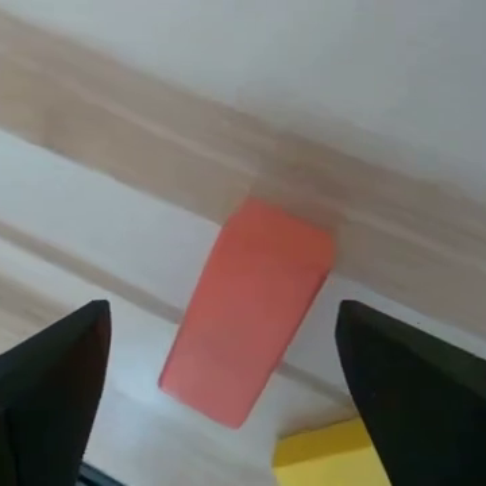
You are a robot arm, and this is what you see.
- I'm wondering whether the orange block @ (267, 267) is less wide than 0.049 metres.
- Yes
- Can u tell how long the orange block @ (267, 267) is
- It's 0.067 metres long.
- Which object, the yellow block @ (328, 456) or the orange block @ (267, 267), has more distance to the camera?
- My answer is the yellow block.
